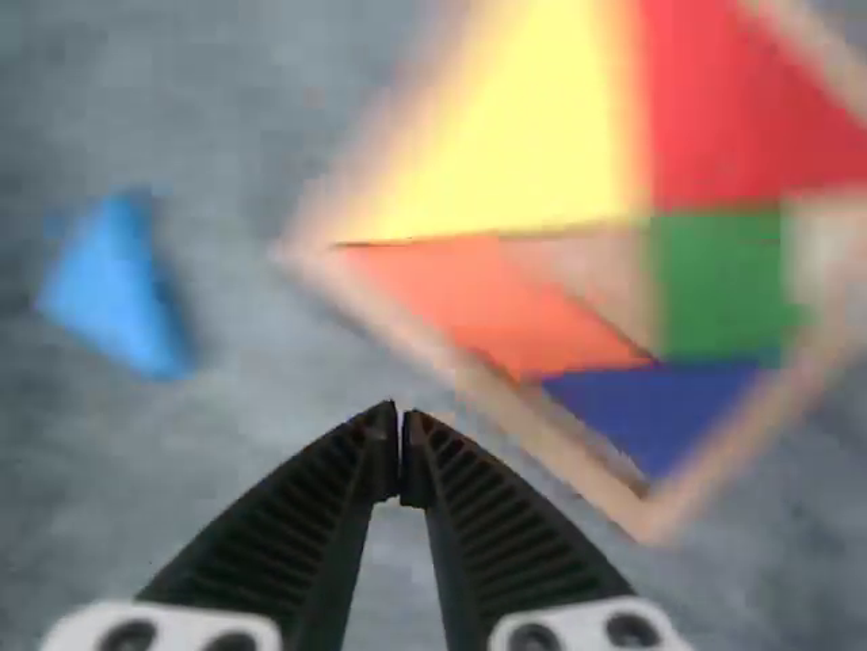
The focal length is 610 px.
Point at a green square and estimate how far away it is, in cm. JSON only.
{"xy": [718, 278], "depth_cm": 15.4}
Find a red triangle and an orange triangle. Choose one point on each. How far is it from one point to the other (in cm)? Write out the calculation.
Red triangle: at (732, 96), depth ≈ 14.4 cm
Orange triangle: at (503, 305), depth ≈ 15.4 cm
Offset across the image ≈ 7.1 cm
Depth offset = 15.4 − 14.4 = 1.0 cm
Total distance = √(offset across the image² + depth offset²) = √(7.1² + 1.0²) = 7.2 cm
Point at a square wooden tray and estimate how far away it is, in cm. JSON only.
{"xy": [652, 513], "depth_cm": 17.0}
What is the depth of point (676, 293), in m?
0.154
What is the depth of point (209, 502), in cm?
17.5
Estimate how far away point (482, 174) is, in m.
0.146
